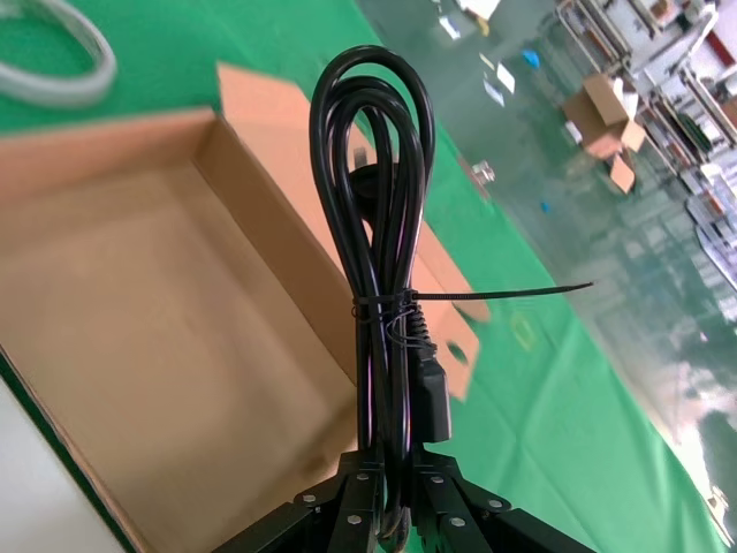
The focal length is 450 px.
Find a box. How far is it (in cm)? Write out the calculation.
Pixel: (602, 121)
Edge pixels: (580, 91), (621, 149)
Span in the image = √((621 - 580)² + (149 - 91)²) = 71 px
True span ≈ 60.3 cm
Distance from the camera = focal length · true span / span in the image = 450 · 60.3 / 71 = 382.2 cm
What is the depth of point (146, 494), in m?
0.24
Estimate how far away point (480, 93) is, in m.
3.13
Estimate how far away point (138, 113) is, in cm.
34.5
